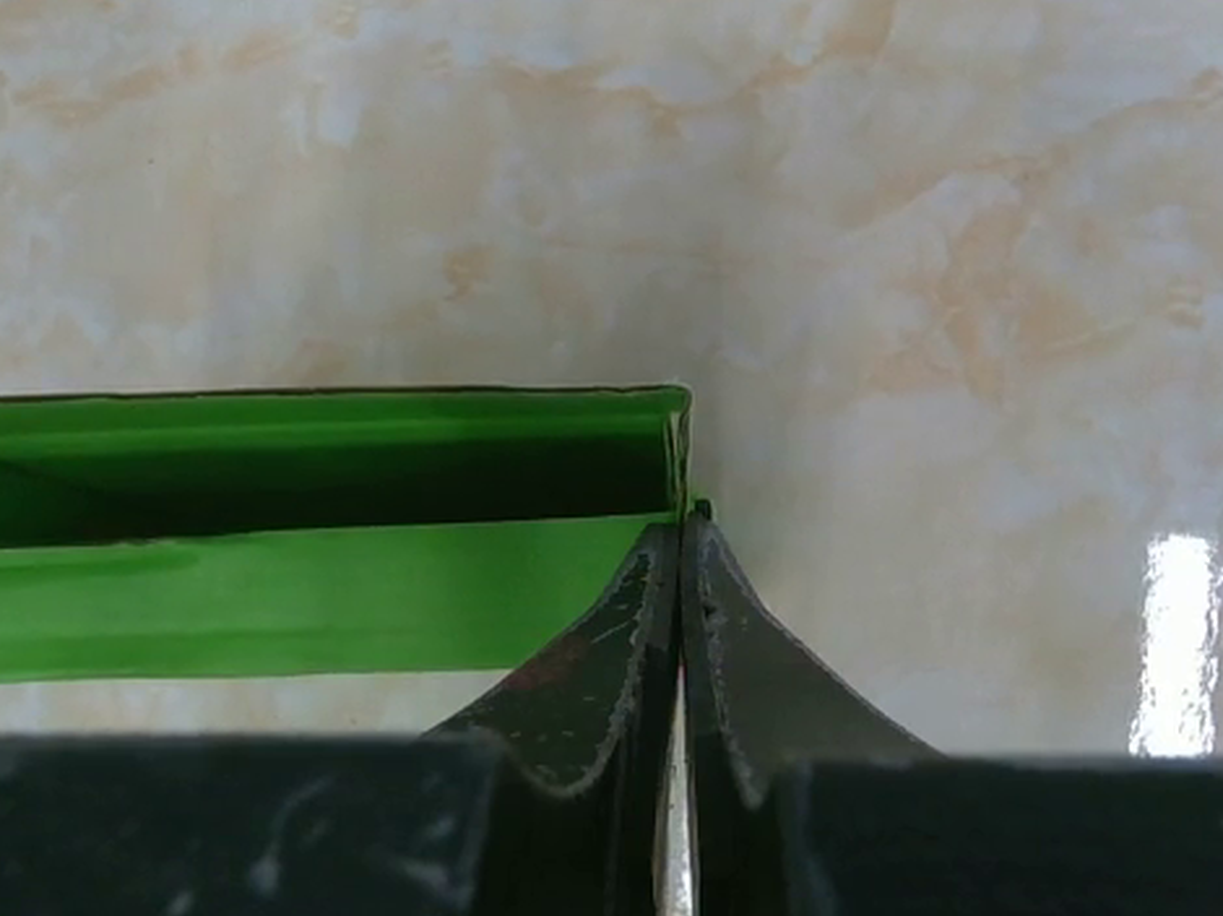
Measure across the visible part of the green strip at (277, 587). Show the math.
Real span ≈ 2.1 cm
Edges: (275, 533), (281, 671)
Span in the image = √((281 - 275)² + (671 - 533)²) = 138 px
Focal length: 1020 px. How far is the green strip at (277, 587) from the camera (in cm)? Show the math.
Depth = focal length · real span / span in the image = 1020 · 2.1 / 138 = 15.5 cm
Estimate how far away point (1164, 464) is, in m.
0.216
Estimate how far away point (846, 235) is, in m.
0.235
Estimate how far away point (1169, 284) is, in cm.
22.1
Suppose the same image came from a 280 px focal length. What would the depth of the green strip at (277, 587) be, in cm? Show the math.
Depth = focal length · real span / span in the image = 280 · 2.1 / 138 = 4.3 cm
